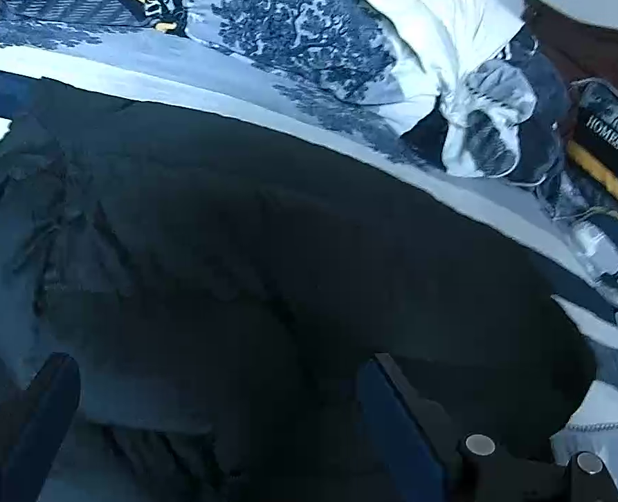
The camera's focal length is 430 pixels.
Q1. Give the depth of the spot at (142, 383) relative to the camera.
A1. It's roughly 16.5 centimeters from the lens.

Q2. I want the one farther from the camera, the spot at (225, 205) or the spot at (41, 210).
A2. It's the spot at (225, 205).

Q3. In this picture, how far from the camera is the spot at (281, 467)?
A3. Roughly 18.9 centimeters.

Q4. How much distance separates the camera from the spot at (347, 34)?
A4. I'd say 64.9 centimeters.

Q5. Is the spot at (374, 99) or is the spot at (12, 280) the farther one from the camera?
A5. The spot at (374, 99) is the farther one.

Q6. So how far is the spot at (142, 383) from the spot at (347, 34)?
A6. 65.6 centimeters or so.

